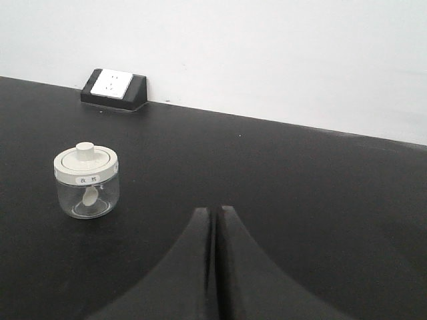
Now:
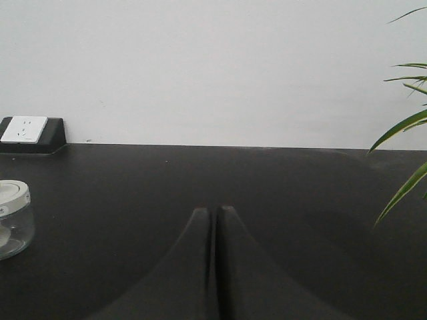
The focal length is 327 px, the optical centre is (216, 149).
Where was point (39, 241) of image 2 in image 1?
[121, 205]
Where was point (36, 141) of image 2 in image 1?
[121, 97]
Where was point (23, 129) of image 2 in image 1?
[111, 83]
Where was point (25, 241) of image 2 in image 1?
[110, 203]
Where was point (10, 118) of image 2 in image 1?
[100, 70]
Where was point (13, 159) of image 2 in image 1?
[101, 111]
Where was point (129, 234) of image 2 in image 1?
hidden
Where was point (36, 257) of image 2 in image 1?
[119, 221]
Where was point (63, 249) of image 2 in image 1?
[141, 216]
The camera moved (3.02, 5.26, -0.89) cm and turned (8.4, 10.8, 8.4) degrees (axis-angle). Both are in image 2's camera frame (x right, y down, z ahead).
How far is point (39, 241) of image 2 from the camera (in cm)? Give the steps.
In image 1: (121, 205)
Lens distortion: small
Corrected for the turn = (121, 205) rotated by (-8.4, -10.8, -8.4) degrees = (58, 282)
Shift in y = 282 - 241 = 41 px
Pixels from centre = 282 - 149 = 133 px
Depth = (focal length * move down - pixels from centre * move ahead) / shift = (327 * 5.26 - 133 * (-0.89)) / 41 = (1720.02 - (-118.37)) / 41 = 1838.39 / 41 = 44.8 cm
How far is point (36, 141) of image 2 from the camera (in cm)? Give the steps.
In image 1: (121, 97)
Lens distortion: small
Corrected for the turn = (121, 97) rotated by (-8.4, -10.8, -8.4) degrees = (47, 163)
Shift in y = 163 - 141 = 22 px
Pixels from centre = 163 - 149 = 14 px
Depth = (focal length * move down - pixels from centre * move ahead) / shift = (327 * 5.26 - 14 * (-0.89)) / 22 = (1720.02 - (-12.46)) / 22 = 1732.48 / 22 = 78.7 cm
